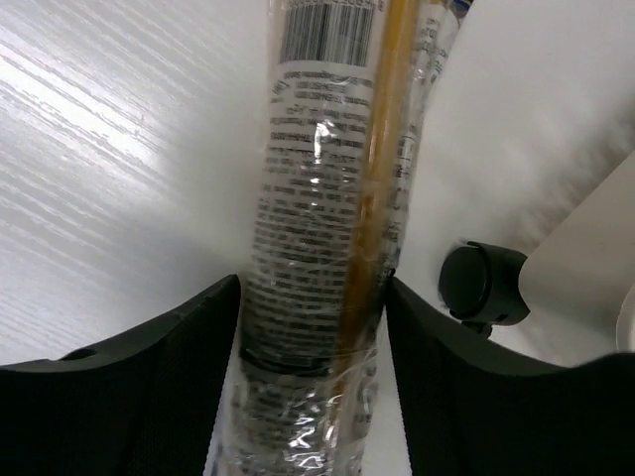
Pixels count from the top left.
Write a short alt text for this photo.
Gripper holding a printed plastic wrapper
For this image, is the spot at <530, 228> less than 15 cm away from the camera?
no
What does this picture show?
Two black gripper fingers are closed around a long, shiny packet with printed text and a barcode, above a pale surface.
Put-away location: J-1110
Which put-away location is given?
J-1110
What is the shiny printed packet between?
The packet is between the two black gripper fingers.
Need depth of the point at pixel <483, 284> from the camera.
15.7 cm
